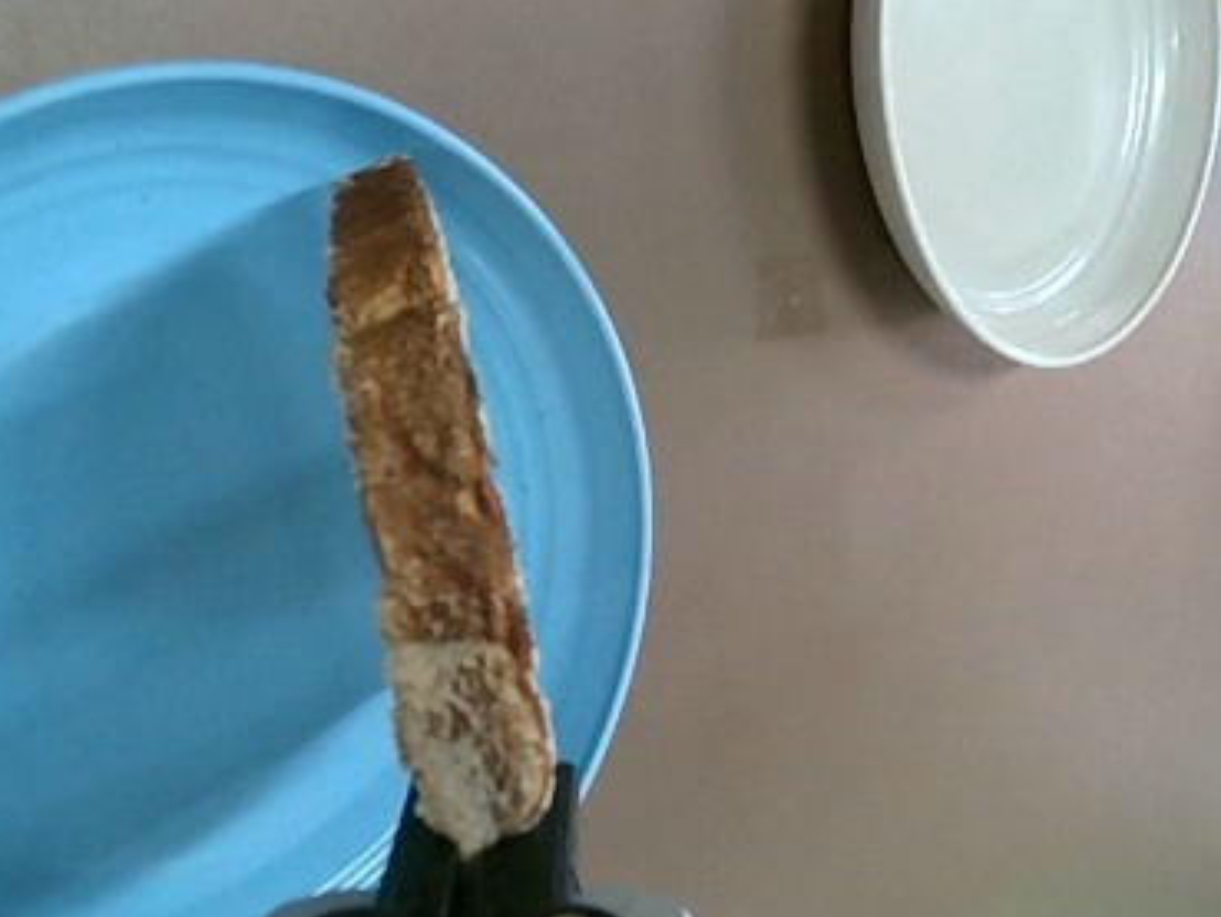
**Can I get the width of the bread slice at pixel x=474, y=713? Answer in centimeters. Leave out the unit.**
1.5

